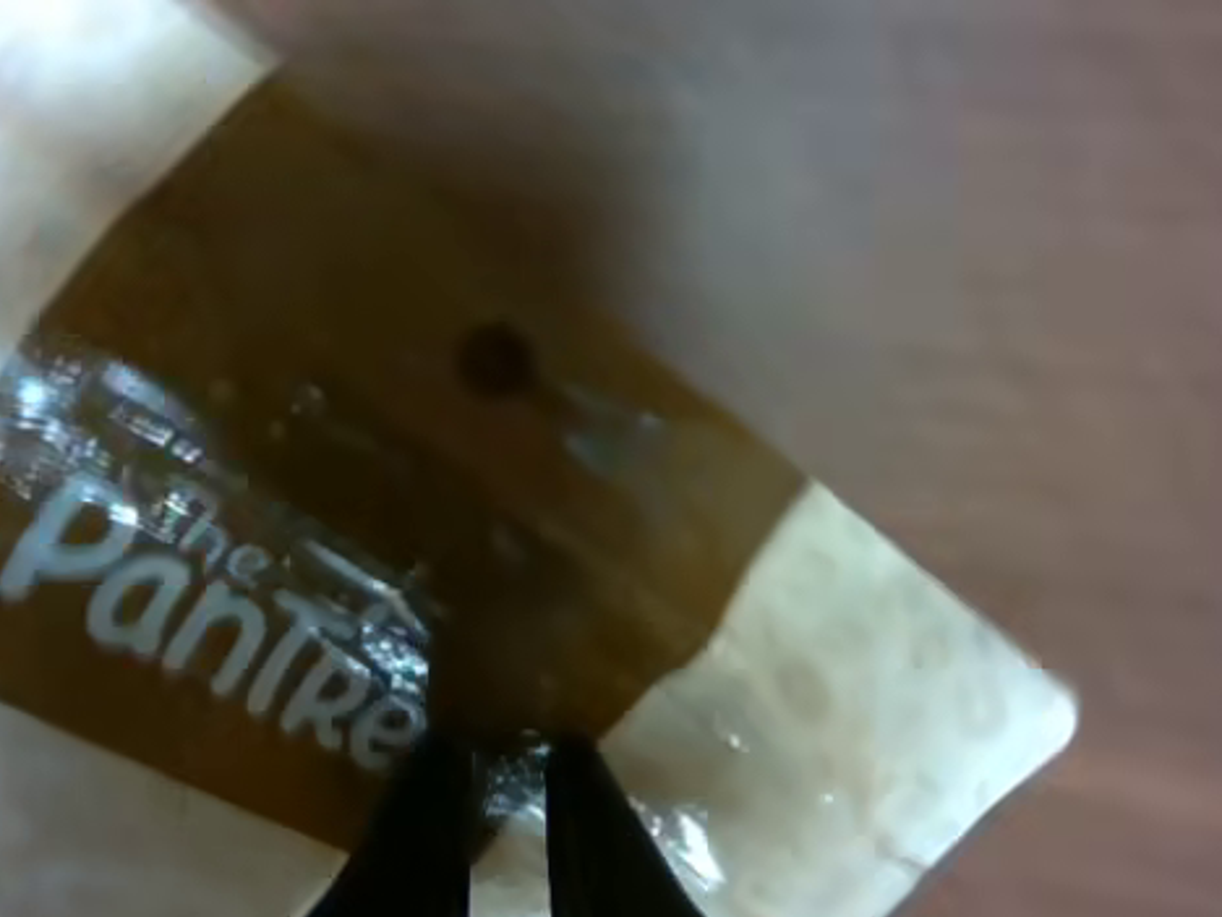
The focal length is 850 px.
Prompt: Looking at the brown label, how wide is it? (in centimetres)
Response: 7.3 centimetres

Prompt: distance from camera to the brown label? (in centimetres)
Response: 9.0 centimetres

